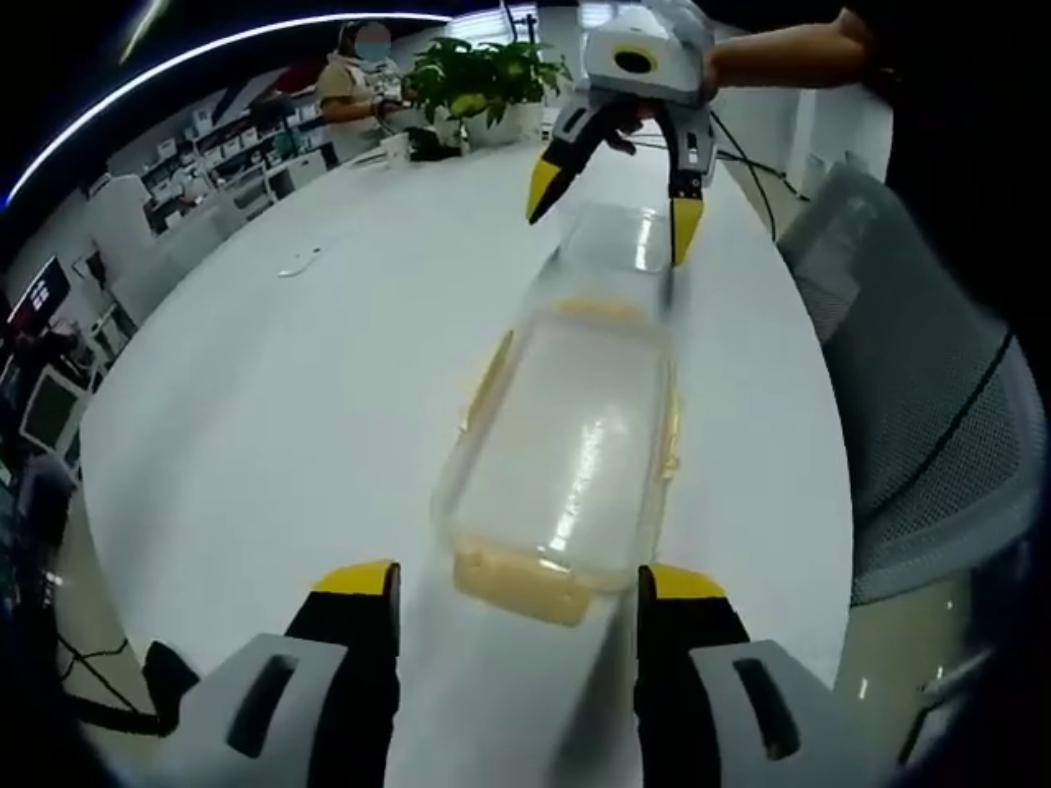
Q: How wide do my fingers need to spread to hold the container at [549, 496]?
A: approx. 11.8 centimetres
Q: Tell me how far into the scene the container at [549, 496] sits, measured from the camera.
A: approx. 16.8 centimetres
